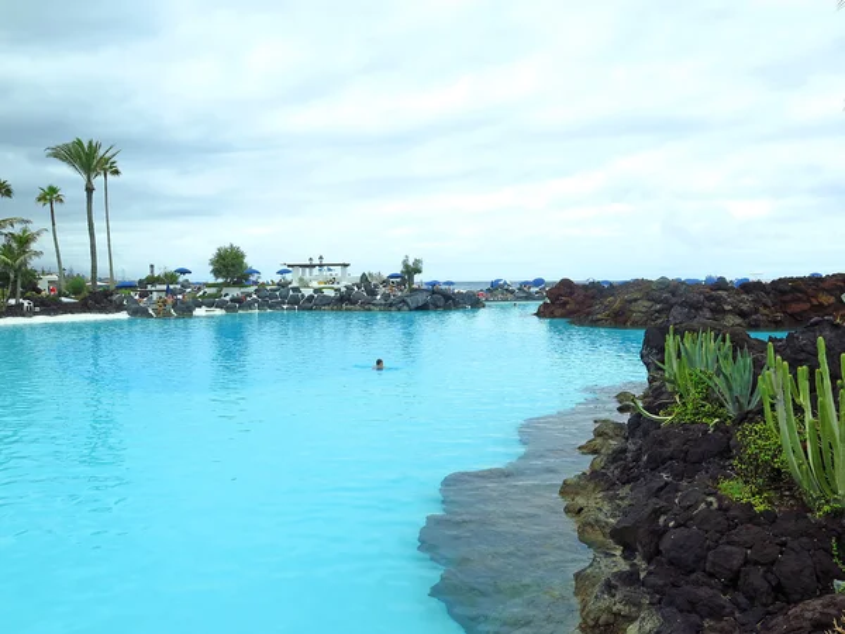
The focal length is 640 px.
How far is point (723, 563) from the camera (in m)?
4.984
